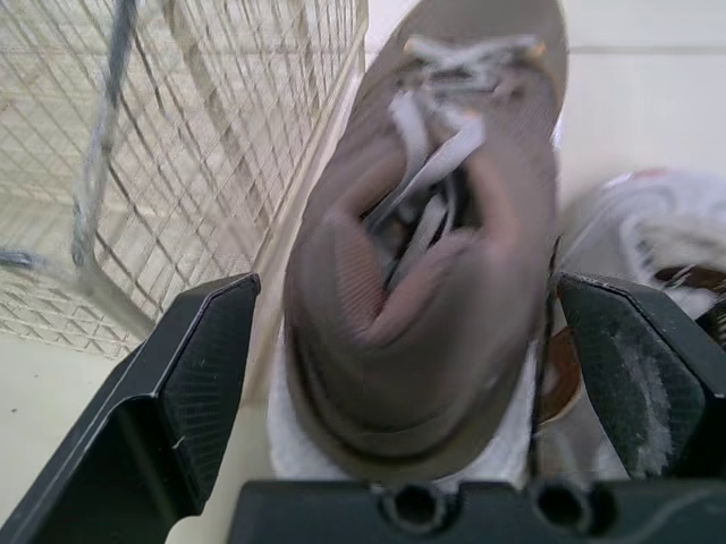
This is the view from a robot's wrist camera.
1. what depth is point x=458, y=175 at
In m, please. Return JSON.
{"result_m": 0.088}
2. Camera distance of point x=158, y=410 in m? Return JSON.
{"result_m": 0.060}
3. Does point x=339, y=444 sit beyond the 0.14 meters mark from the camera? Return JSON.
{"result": false}
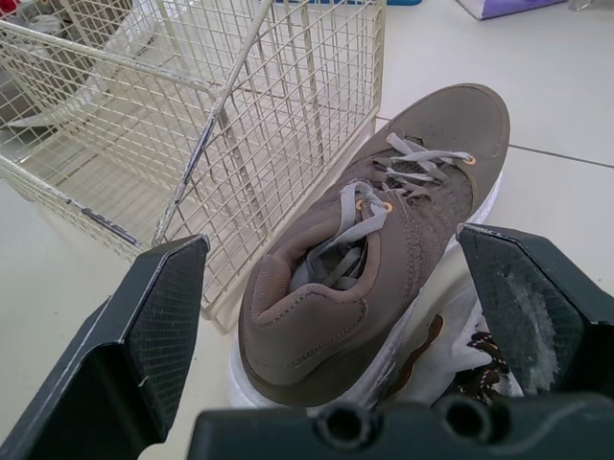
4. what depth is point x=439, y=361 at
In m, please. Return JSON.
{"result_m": 0.157}
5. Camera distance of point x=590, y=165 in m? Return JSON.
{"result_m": 0.260}
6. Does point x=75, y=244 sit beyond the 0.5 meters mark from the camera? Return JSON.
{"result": false}
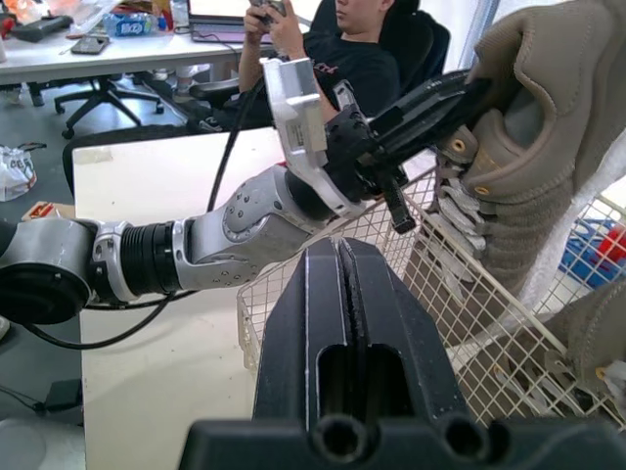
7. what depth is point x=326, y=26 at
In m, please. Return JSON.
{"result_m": 1.166}
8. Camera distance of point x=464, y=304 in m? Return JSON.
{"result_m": 0.273}
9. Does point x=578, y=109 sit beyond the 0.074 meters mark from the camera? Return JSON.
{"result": true}
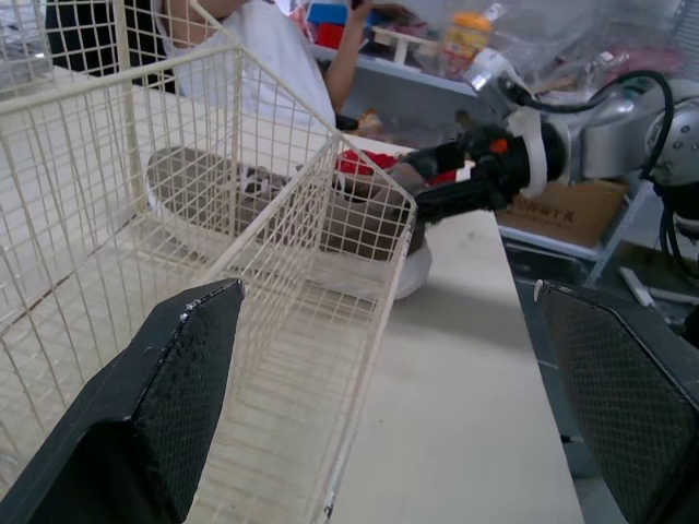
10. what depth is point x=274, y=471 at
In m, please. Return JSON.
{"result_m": 0.241}
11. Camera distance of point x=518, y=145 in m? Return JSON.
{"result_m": 0.323}
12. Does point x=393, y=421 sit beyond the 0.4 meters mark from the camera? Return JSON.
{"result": false}
